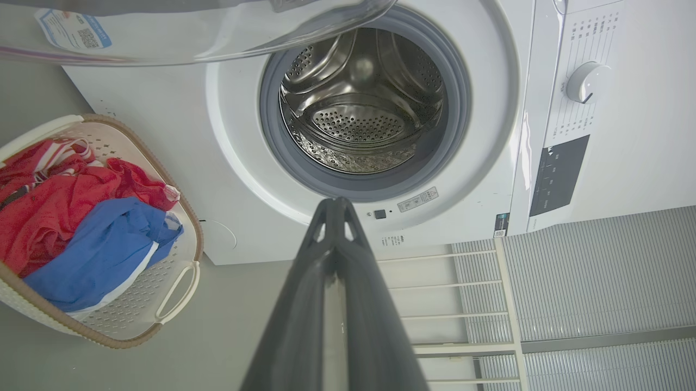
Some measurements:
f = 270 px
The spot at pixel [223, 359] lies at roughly 28.1 in from the camera.
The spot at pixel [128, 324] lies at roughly 15.3 in from the camera.
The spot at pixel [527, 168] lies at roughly 18.2 in from the camera.
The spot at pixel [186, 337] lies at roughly 24.1 in from the camera.
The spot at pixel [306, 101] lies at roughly 32.7 in from the camera.
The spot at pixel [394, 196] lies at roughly 21.3 in from the camera.
